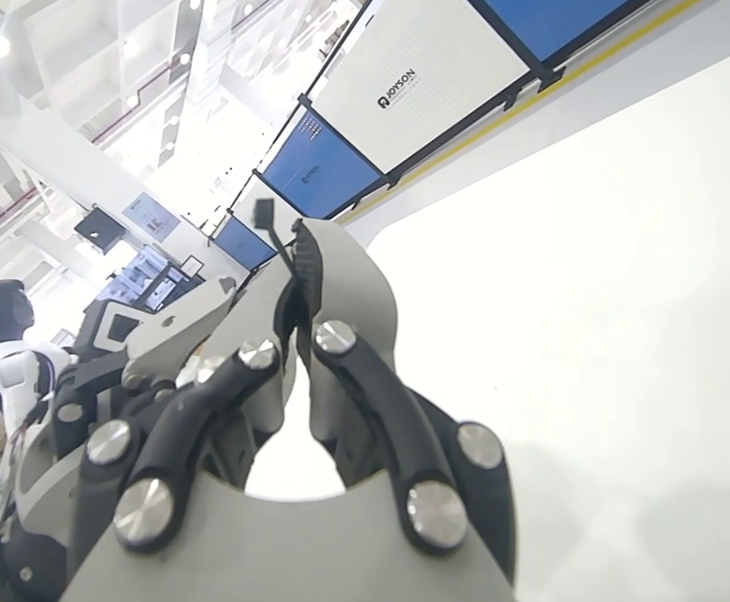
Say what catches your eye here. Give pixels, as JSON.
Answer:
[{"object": "thin black plastic zip tie", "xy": [265, 212]}]

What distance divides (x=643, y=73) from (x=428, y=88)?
1.20 metres

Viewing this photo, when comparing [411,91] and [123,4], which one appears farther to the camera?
[123,4]

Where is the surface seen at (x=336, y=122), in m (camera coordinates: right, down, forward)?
(-0.216, -1.471, 2.922)

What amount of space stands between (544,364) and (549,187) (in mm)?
206

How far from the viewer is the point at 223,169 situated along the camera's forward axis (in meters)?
6.38

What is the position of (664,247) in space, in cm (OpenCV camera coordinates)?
(18.9, -3.8, 27.3)

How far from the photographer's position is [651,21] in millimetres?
1790

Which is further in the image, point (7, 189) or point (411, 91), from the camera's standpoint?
point (7, 189)

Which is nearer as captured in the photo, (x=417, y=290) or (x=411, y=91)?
(x=417, y=290)

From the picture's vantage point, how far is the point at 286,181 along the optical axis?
3.73m

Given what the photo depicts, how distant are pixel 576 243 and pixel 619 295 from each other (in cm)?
6.9

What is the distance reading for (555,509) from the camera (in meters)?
0.23

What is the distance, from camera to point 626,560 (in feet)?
0.64

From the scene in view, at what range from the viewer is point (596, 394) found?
0.25 m

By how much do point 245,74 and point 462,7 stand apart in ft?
18.72

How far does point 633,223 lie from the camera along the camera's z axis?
0.30 meters

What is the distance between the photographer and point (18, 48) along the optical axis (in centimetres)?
385.0
